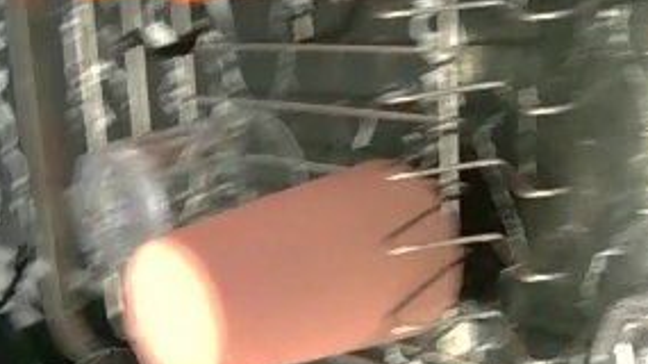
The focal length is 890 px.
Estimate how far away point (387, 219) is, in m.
0.41
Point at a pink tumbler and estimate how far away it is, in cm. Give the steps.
Pixel: (308, 274)
Endpoints: (127, 335), (453, 226)
Size in pixels = sqrt((453 - 127)**2 + (335 - 226)**2) = 344 px
True size ~ 15.9 cm
Depth = focal length * true size / size in pixels = 890 * 15.9 / 344 = 41.1 cm
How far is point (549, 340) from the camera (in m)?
0.43
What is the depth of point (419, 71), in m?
0.44
